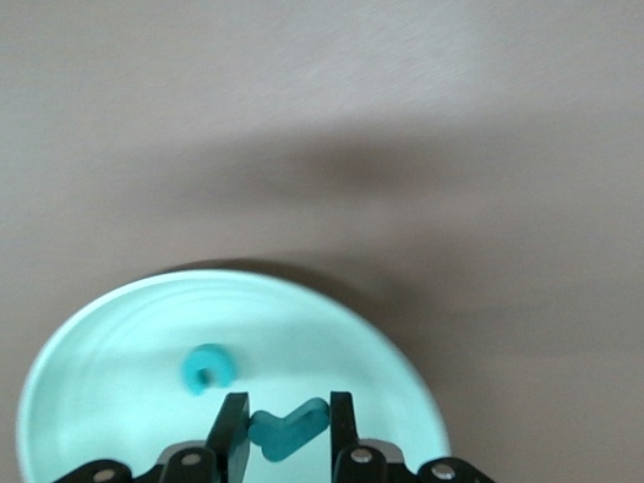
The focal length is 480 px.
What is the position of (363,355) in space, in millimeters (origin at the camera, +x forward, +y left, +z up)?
(205, -18, -49)

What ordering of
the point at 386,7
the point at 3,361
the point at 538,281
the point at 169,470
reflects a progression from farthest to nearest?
the point at 3,361 → the point at 538,281 → the point at 386,7 → the point at 169,470

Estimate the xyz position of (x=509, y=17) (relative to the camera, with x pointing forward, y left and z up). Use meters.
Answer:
(0.183, -0.073, 0.087)

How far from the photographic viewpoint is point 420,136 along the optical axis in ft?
0.643

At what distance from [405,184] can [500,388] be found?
0.106 metres

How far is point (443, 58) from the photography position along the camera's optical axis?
18.8 centimetres

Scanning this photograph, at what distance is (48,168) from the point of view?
211 mm

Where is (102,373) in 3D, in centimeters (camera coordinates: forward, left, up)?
(22.4, 10.5, -6.3)

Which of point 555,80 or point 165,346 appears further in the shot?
point 165,346

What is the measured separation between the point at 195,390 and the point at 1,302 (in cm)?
10.6

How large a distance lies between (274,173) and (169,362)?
10.3cm

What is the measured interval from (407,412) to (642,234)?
125mm

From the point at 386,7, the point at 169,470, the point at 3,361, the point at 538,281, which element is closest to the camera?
the point at 169,470

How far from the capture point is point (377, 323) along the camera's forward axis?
0.217 meters

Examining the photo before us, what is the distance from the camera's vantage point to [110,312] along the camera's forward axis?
0.675ft

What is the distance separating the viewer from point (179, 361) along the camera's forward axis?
22.3cm

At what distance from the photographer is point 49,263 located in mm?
223

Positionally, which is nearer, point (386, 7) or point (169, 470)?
point (169, 470)

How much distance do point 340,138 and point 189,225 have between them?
78 mm

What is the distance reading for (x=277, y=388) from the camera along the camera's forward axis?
22.3 centimetres

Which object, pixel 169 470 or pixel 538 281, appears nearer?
pixel 169 470

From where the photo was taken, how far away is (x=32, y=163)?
0.211 m

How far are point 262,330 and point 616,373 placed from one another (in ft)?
0.531
